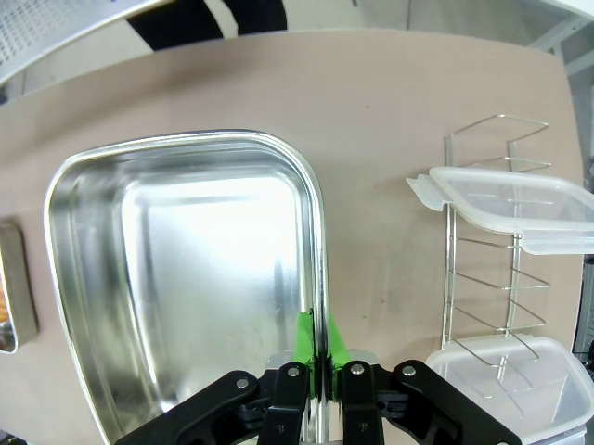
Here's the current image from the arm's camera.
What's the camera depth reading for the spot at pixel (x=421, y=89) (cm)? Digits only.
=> 33
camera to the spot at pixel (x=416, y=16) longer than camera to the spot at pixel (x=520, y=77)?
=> Yes
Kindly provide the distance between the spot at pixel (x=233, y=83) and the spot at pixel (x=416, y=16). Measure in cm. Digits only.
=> 127
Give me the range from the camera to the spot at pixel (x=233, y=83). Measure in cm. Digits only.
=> 34
